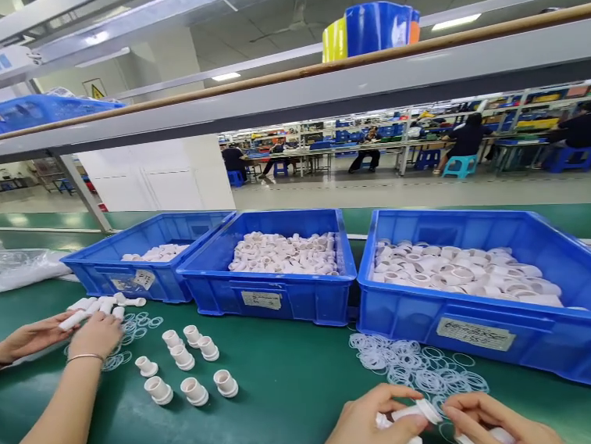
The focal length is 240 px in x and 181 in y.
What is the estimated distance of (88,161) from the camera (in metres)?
2.453

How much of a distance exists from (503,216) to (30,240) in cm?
265.7

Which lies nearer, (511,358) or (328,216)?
(511,358)

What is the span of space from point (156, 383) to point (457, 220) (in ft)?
2.845

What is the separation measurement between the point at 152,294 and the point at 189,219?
0.479m

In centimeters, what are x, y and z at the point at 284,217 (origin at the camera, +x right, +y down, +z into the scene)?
(-4.3, -2.0, 86.5)

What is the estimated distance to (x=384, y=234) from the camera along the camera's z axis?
843 mm

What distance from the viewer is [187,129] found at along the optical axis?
0.802m

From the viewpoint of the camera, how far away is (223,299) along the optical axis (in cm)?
51.0

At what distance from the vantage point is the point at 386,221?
2.675 feet

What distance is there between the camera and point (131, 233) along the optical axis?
801 millimetres

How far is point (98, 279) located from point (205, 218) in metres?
0.468

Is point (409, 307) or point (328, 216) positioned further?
point (328, 216)

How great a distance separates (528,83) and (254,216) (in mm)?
786

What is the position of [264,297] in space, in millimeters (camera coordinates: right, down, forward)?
(-65, 208, 491)

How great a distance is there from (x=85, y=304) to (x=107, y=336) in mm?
241

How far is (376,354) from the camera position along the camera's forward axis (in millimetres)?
433

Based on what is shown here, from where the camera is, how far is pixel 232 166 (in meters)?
5.367

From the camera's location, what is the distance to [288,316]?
51.7 centimetres

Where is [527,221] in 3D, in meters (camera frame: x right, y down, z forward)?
(0.564, 0.001, 0.713)
